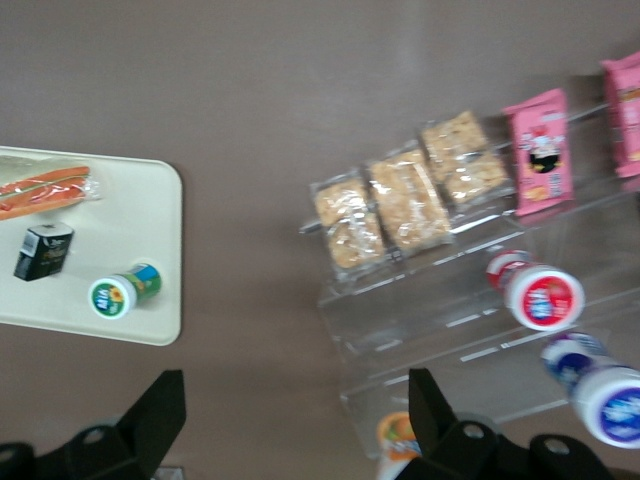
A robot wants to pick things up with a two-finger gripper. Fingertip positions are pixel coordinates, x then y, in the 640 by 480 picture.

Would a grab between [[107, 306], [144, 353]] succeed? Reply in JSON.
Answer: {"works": false, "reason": "finger_hits_object"}

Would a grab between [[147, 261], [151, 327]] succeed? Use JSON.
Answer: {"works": false, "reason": "slips"}

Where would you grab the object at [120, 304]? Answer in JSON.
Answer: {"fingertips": [[109, 266], [138, 316]]}

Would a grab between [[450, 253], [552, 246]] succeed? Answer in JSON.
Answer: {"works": false, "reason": "slips"}

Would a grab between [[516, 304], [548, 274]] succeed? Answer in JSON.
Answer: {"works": false, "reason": "too_narrow"}

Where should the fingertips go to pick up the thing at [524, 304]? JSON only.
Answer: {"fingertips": [[503, 319], [562, 257]]}

